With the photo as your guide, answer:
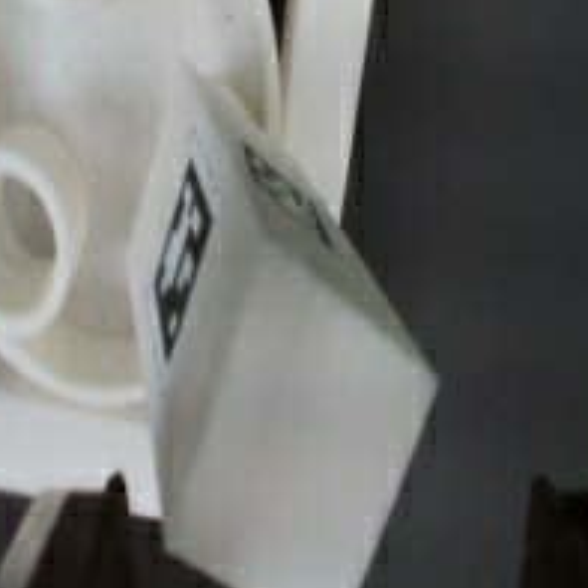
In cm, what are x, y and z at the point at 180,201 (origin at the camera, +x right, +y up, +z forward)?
(-2.6, 1.2, 10.6)

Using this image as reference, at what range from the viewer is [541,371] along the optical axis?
0.658 feet

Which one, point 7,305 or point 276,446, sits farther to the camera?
point 7,305

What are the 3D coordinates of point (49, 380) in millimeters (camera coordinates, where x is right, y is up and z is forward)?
(-74, -15, 144)

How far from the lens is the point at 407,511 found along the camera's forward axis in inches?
8.24

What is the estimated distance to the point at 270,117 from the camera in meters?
0.133

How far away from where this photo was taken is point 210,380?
0.081 metres

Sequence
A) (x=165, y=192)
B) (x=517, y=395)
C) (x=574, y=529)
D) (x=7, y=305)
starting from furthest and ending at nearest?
(x=517, y=395)
(x=7, y=305)
(x=165, y=192)
(x=574, y=529)

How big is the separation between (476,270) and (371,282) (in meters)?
0.102

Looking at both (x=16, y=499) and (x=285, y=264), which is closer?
(x=285, y=264)

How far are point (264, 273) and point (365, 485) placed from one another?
0.030 metres

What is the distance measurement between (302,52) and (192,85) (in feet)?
0.109

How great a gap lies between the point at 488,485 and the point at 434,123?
99 millimetres

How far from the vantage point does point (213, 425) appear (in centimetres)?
7.9

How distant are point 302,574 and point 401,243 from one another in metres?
0.108

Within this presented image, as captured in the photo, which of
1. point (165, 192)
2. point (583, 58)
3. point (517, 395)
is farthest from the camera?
point (517, 395)

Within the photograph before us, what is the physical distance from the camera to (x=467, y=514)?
21.4 cm

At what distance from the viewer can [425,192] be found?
0.176 m

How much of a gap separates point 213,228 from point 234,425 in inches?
0.90

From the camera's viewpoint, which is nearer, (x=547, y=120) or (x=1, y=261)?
(x=1, y=261)

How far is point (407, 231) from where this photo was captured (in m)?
0.179

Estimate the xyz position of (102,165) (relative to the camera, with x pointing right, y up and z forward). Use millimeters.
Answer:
(-62, 23, 152)

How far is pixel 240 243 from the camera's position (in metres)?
0.080
